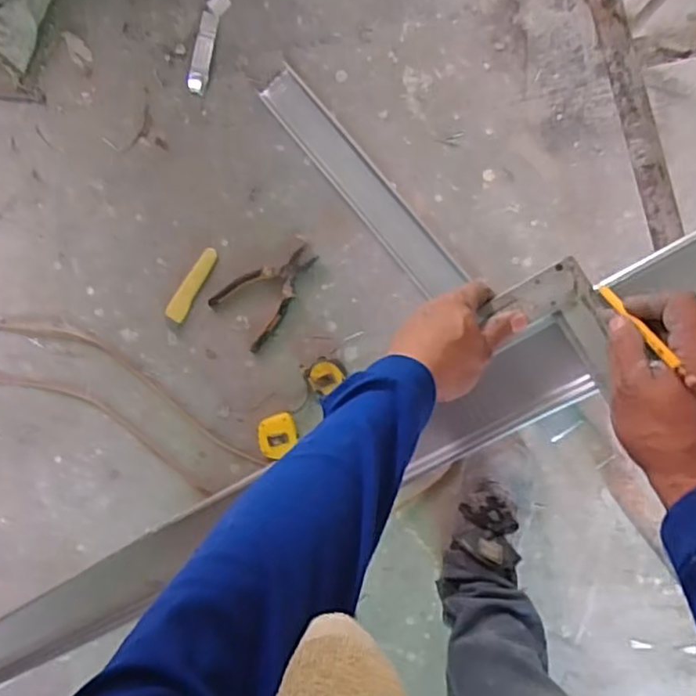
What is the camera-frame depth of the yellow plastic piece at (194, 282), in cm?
107.4
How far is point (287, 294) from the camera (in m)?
1.040
